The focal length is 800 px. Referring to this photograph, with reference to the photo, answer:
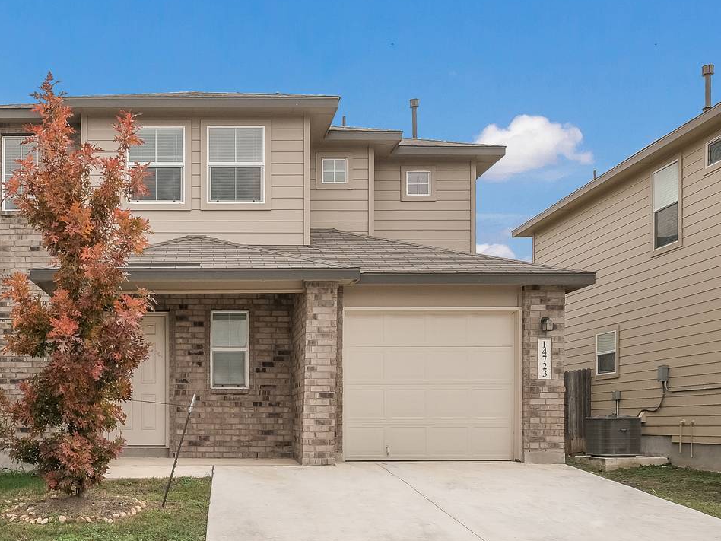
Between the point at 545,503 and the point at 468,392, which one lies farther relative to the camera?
the point at 468,392

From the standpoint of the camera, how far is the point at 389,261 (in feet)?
38.9

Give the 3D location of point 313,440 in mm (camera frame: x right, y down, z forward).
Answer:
(-649, 2320, 10894)

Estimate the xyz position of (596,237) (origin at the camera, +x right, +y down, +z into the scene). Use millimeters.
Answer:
(5234, -723, 18533)

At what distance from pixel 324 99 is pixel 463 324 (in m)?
3.98

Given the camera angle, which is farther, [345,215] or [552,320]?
[345,215]

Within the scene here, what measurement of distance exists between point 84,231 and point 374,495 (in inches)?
168

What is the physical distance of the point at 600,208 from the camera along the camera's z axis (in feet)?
60.3

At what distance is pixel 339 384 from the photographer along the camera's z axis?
1138 centimetres

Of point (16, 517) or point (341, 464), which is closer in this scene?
point (16, 517)

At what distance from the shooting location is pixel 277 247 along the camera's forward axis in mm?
12352

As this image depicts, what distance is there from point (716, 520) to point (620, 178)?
32.2ft

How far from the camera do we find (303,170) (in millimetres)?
12632

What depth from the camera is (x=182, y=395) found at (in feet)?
40.0

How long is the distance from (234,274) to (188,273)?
611mm

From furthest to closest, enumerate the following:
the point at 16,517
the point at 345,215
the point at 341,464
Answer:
1. the point at 345,215
2. the point at 341,464
3. the point at 16,517

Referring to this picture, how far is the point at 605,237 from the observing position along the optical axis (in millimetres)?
18147

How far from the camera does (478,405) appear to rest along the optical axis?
11.7 meters

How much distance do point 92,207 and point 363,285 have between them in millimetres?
4657

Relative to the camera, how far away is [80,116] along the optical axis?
12248 millimetres

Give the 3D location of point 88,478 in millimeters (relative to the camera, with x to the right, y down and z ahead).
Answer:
(-2814, 2157, 8020)

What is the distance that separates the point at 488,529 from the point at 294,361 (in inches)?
202

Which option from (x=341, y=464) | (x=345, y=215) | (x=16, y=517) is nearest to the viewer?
(x=16, y=517)
